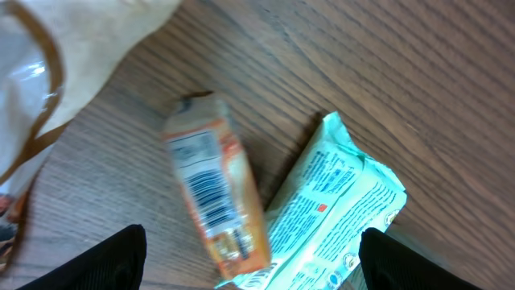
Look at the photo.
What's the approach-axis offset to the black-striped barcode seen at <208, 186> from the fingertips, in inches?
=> 0.4 in
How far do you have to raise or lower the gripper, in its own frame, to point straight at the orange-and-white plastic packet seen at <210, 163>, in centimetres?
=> up: 2.6 cm
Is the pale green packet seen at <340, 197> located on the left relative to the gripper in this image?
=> no
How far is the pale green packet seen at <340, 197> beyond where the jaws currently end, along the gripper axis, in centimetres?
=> 5.1 cm
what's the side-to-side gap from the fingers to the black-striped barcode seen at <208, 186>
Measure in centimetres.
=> left: 1.7 cm
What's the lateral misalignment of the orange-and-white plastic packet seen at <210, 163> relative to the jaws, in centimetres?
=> left: 1.6 cm
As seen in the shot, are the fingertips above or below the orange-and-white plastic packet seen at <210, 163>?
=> below
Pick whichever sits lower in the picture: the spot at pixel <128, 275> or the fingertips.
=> the spot at pixel <128, 275>
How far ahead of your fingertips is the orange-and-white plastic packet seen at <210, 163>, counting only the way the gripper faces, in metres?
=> 0.010 m
